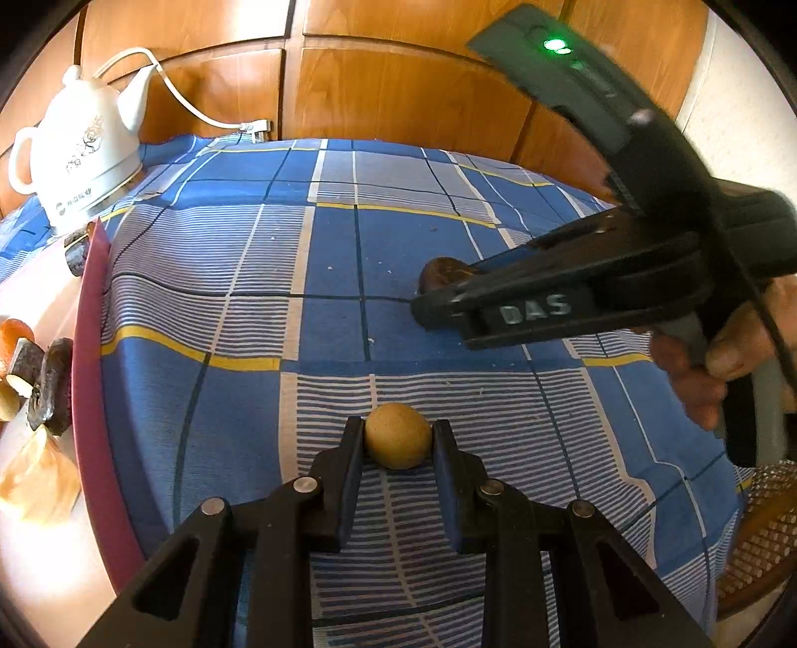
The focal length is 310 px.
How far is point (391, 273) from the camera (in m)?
0.189
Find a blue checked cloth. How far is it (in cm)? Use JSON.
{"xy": [264, 270], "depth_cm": 16.8}
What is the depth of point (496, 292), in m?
0.085
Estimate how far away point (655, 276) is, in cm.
4.9
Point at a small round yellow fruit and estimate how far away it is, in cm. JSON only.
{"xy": [397, 430], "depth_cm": 10.5}
